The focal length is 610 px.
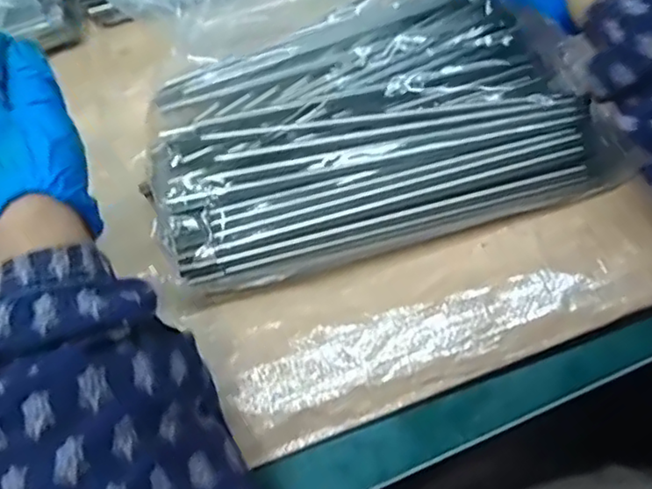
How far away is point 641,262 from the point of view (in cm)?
37.9

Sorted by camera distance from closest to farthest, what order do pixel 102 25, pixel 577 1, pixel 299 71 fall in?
pixel 577 1
pixel 299 71
pixel 102 25

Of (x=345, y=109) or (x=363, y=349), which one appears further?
(x=345, y=109)

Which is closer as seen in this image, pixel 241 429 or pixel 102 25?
pixel 241 429

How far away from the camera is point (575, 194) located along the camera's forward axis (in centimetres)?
40.7

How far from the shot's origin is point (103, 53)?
51.5 cm

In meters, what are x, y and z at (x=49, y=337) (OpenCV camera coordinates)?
(-0.119, 0.038, 0.286)

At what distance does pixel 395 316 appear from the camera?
0.39 m

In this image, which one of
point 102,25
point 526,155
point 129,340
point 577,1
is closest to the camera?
point 129,340

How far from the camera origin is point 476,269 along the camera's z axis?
399 millimetres

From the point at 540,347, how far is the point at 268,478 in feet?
0.57

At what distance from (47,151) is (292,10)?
264 millimetres

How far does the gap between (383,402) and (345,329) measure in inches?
1.88

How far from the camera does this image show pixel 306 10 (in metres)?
0.49

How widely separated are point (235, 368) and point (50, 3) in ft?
1.09

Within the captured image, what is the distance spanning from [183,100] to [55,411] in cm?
23.4

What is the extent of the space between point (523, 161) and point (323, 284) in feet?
0.52

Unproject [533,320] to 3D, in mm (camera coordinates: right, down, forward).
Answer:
(128, 45, 378)

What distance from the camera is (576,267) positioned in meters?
0.39

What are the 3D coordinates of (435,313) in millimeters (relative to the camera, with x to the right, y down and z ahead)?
(69, 42, 388)

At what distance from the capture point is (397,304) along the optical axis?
1.296ft

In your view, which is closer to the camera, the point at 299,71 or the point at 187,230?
the point at 187,230

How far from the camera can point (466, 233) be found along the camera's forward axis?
0.42 meters
